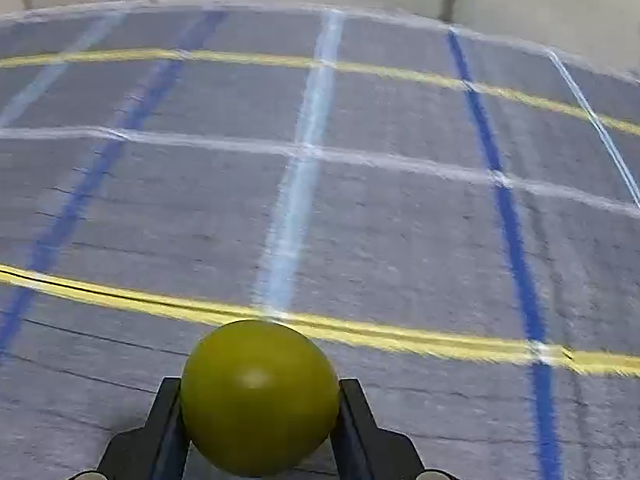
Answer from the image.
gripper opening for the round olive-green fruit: 3.6 cm
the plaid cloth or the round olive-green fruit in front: the round olive-green fruit
